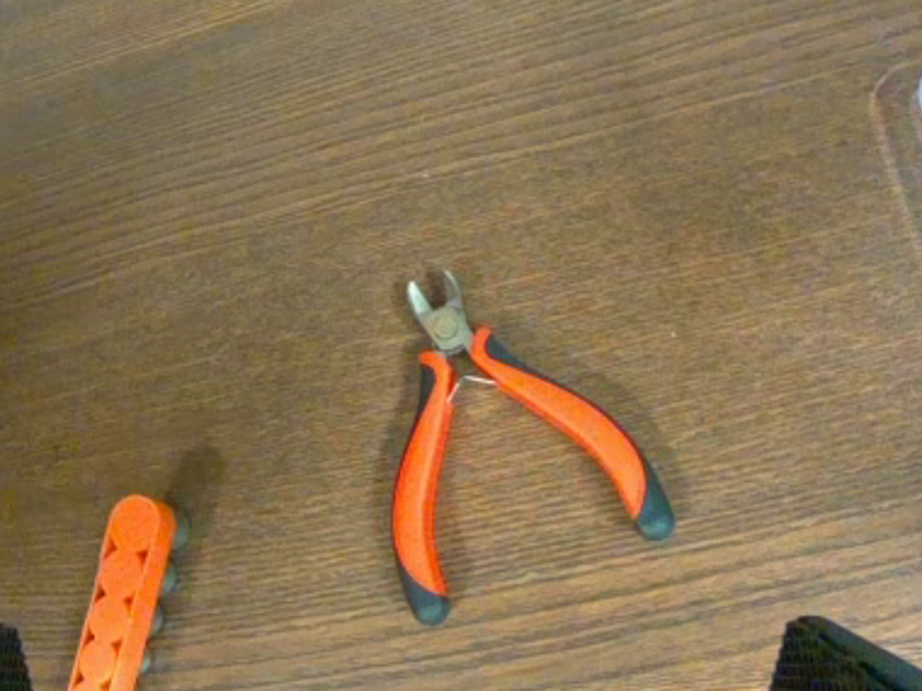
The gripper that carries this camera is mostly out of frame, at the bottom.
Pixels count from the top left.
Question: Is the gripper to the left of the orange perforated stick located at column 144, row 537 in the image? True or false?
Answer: false

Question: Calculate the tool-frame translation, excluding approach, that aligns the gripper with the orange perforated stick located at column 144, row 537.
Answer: left: 84 mm and down: 82 mm

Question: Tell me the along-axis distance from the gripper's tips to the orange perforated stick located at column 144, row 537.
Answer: around 134 mm

